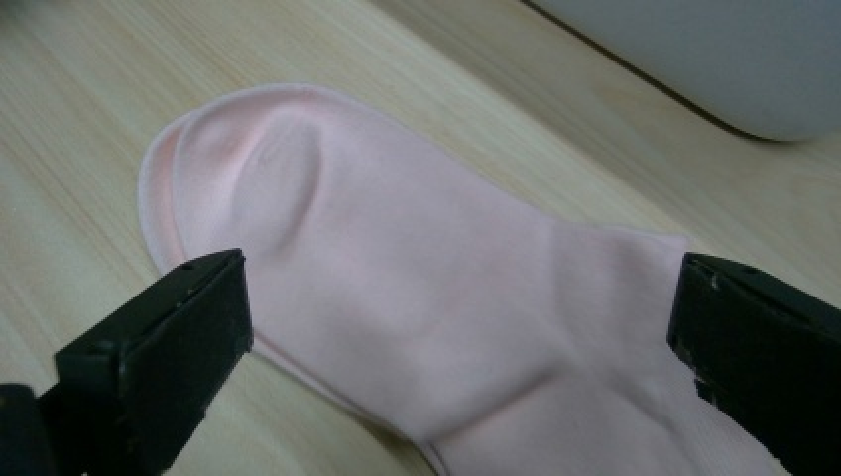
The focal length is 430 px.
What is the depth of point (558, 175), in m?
0.152
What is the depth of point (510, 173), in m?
0.152
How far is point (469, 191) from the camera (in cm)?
14.9
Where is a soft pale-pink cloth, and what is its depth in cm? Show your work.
Location: (465, 312)
Opposite edges: (407, 437), (508, 197)
Apparent size = sqrt((508 - 407)**2 + (437 - 197)**2) = 260 px
Physical size ~ 8.2 cm
Depth = focal length * physical size / apparent size = 430 * 8.2 / 260 = 13.6 cm
